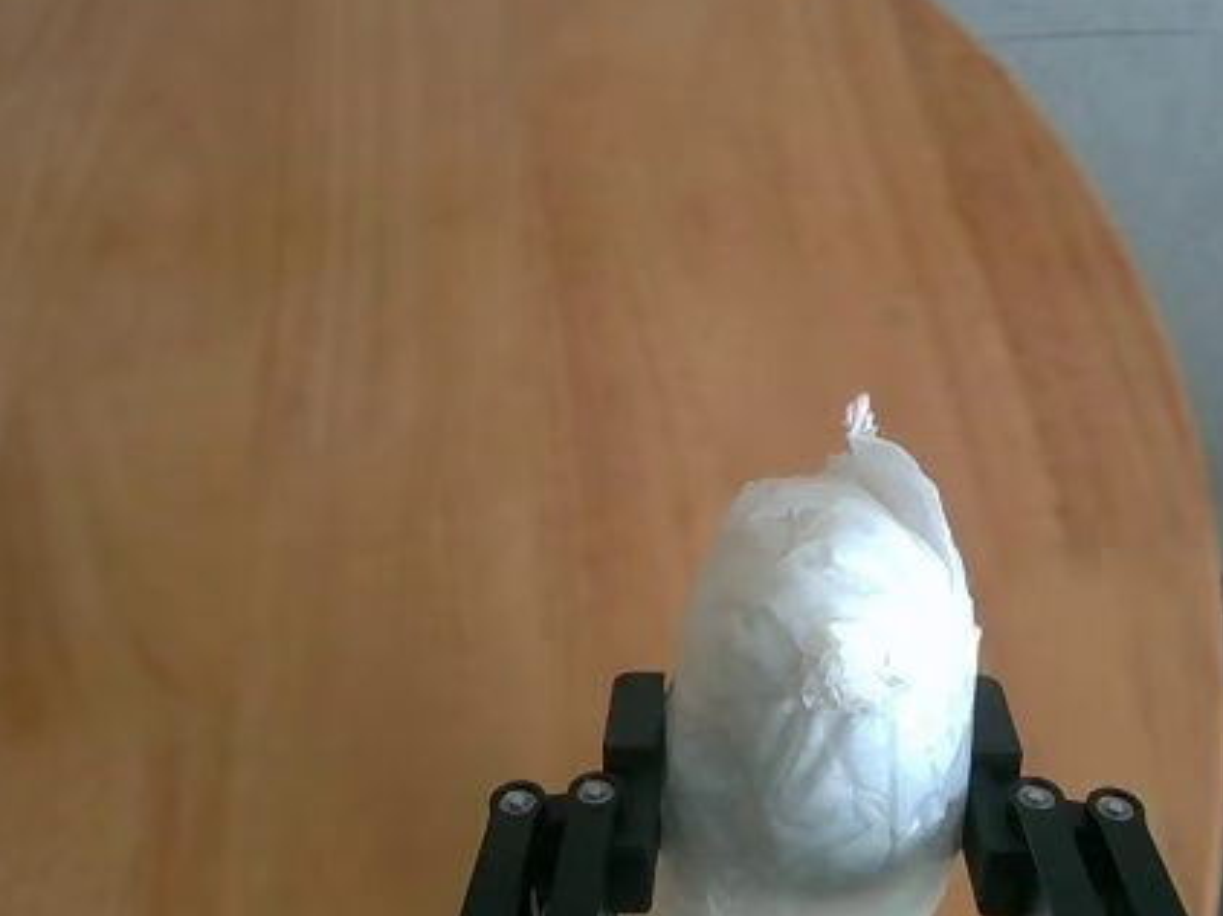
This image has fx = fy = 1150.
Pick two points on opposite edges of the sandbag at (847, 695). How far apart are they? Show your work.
True size ≈ 3.7 cm
Edges: (680, 660), (972, 722)
Apparent size = √((972 − 680)² + (722 − 660)²) = 299 px
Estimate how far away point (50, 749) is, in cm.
26.9
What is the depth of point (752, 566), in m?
0.14
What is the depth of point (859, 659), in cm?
12.9
